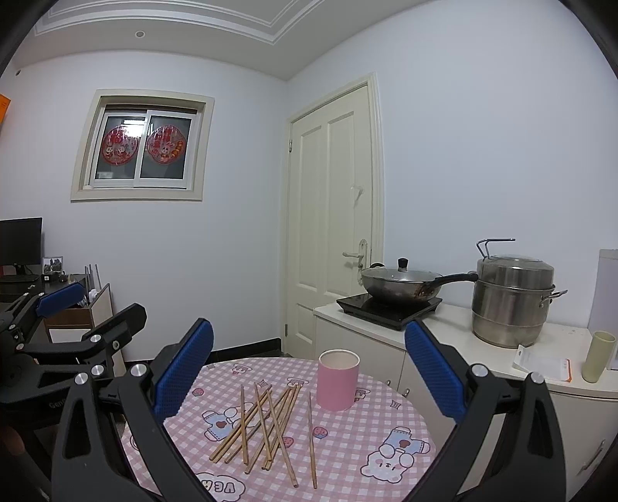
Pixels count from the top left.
Operator: Is the stacked steel steamer seen at (510, 301) nearer than 0.32 m to the camera or not?
Robot: no
Operator: In the actual world, the lidded wok seen at (402, 284) is how far from the stacked steel steamer seen at (510, 301)?
Robot: around 0.35 m
Operator: How far into the scene is the lidded wok seen at (402, 284), counting from the camera?
Robot: around 0.71 m
Operator: Based on this photo, what's the distance between pixel (426, 274) and pixel (175, 71)?
Robot: around 2.21 m
